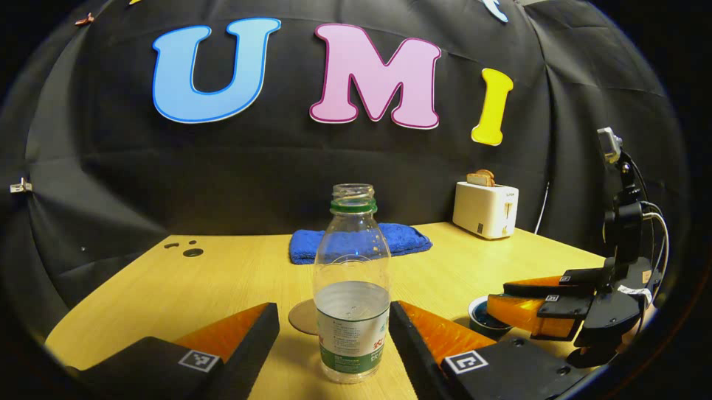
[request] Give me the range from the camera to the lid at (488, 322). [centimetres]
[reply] 21.6 cm
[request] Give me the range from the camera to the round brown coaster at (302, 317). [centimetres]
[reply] 30.6 cm
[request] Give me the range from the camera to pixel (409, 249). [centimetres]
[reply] 55.0 cm
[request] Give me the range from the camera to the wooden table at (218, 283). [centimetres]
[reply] 37.1 cm
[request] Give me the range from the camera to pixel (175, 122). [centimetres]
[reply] 40.2 cm
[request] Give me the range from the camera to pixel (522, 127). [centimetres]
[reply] 70.1 cm
